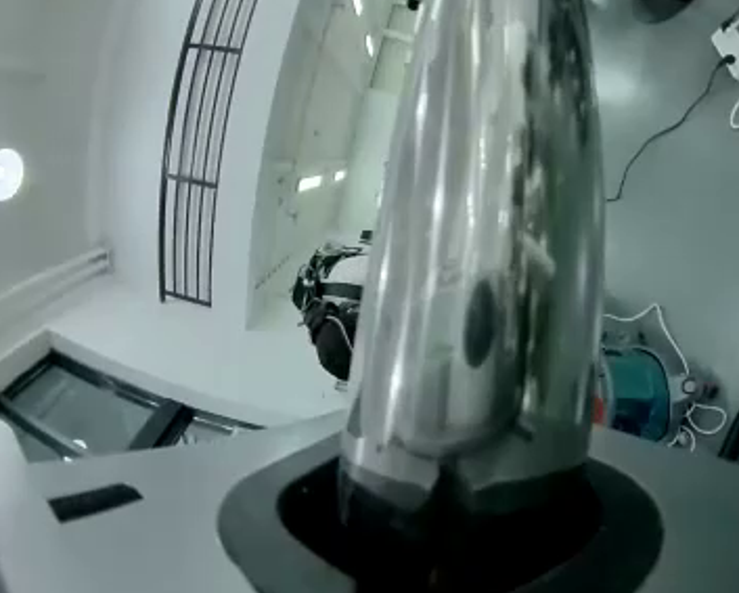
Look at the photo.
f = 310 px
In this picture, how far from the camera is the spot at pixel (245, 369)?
About 355 centimetres from the camera.
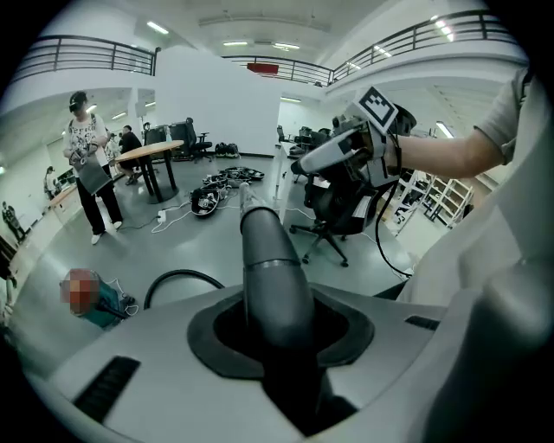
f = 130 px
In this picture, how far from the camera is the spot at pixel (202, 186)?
About 205 centimetres from the camera.
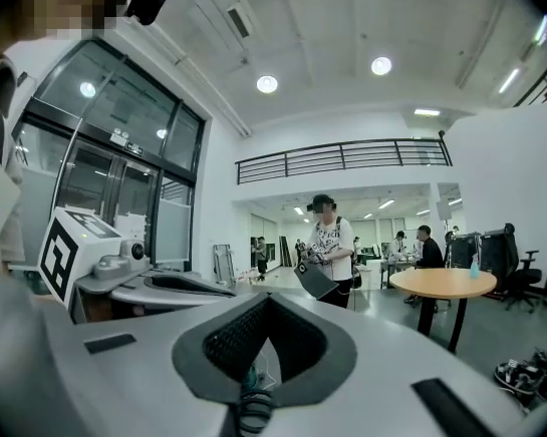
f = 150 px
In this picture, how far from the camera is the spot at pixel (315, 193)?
About 393 centimetres from the camera.
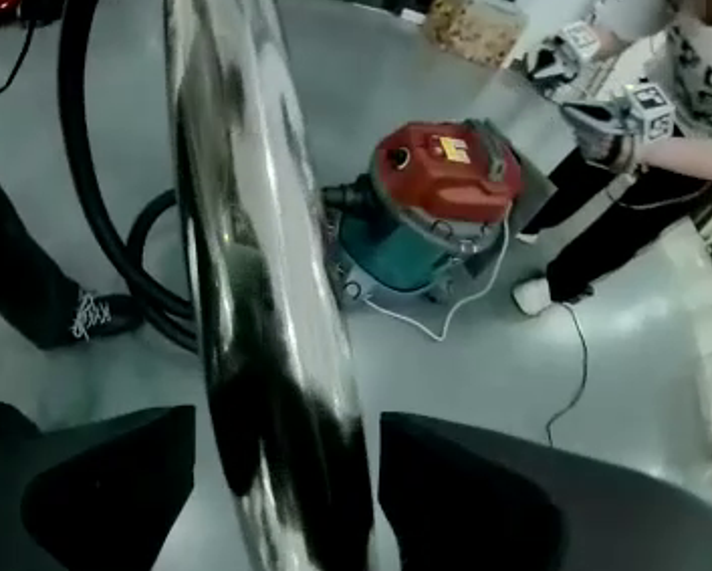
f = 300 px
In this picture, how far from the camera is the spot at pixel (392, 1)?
About 195 centimetres from the camera.
